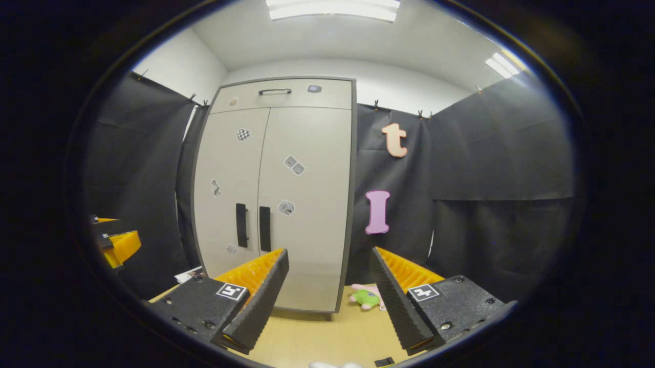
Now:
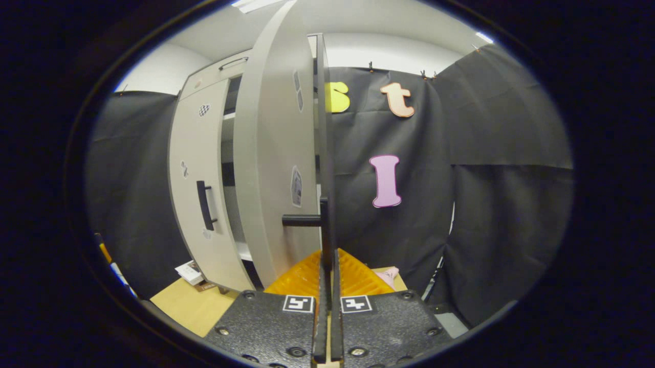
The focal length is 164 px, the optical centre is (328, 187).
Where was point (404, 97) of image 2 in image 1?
[400, 138]
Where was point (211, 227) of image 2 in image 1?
[244, 244]
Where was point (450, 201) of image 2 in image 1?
[430, 230]
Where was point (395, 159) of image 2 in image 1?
[387, 194]
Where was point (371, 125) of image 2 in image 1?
[369, 163]
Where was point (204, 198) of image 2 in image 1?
[242, 219]
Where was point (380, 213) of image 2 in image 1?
[370, 238]
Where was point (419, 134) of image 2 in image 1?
[409, 173]
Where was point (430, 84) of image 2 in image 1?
[424, 124]
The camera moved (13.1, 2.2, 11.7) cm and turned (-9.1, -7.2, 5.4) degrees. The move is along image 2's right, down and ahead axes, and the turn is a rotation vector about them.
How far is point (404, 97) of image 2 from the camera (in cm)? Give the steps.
Match in image 1: (400, 138)
Lens distortion: too large to triangulate
Depth by eye ≈ 79.8 cm
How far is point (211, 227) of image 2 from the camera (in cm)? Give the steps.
Match in image 1: (244, 244)
Lens distortion: too large to triangulate
Depth by eye ≈ 33.0 cm
